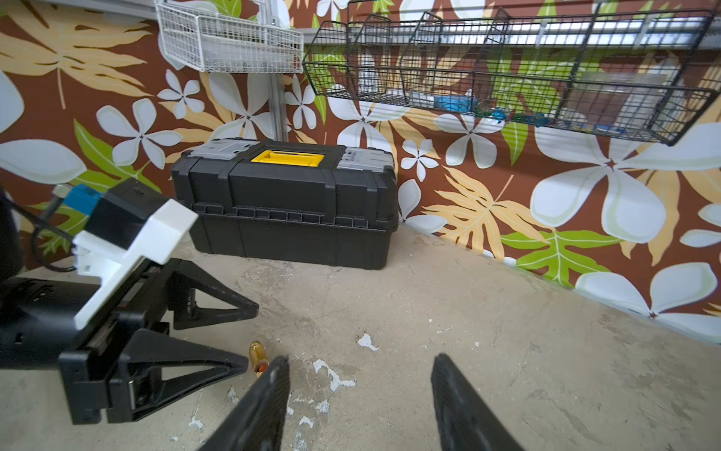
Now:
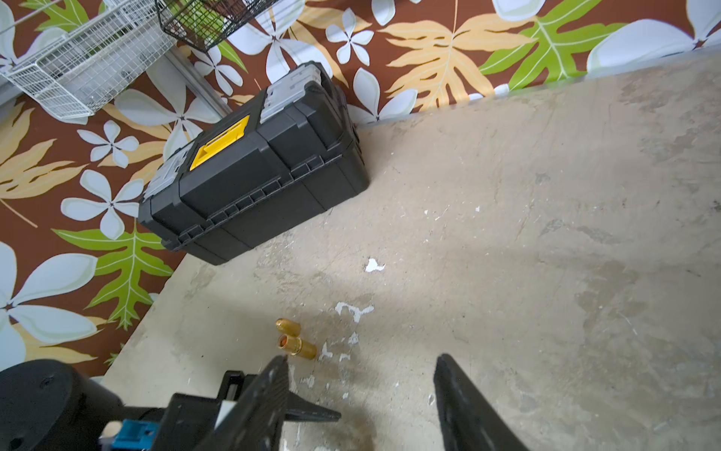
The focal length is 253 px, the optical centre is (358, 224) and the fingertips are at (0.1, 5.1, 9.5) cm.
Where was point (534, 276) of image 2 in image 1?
[518, 433]
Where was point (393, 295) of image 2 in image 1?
[379, 382]
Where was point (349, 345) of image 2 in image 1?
[316, 412]
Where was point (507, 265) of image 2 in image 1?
[495, 409]
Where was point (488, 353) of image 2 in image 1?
out of view
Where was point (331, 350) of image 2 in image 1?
[293, 406]
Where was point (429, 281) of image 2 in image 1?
[419, 387]
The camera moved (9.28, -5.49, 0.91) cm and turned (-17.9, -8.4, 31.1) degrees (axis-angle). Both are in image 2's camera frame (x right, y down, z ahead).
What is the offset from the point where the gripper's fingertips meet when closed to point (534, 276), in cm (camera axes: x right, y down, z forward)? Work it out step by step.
Match in image 1: (518, 433)
Lens distortion: small
Corrected for the turn = (518, 433) rotated by (17.9, 8.4, -31.1) degrees = (614, 232)
Parallax in x = 614 - 534 = 80 px
Pixels from centre = 614 - 358 = 256 px
Depth = (focal length * move right - pixels from centre * move ahead) / parallax = (253 * 9.28 - 256 * 0.91) / 80 = (2347.84 - 232.96) / 80 = 2114.88 / 80 = 26.4 cm
Right of the camera ≈ 18.3 cm
Down from the camera ≈ 5.0 cm
Offset = (right, down, depth) - fingertips = (18.3, 5.0, 26.4) - (0.1, 5.1, 9.5) = (18.2, -0.1, 16.9) cm
Is that point where the fingertips would close? no
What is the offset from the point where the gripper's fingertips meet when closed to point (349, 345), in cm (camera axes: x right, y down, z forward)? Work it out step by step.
Match in image 1: (316, 412)
Lens distortion: small, but non-square pixels can throw off triangulation
Depth by eye ≈ 32.8 cm
Right of the camera ≈ -1.2 cm
Down from the camera ≈ 14.6 cm
Offset = (right, down, depth) - fingertips = (-1.2, 14.6, 32.8) - (0.1, 5.1, 9.5) = (-1.3, 9.5, 23.3) cm
Is that point where the fingertips would close? no
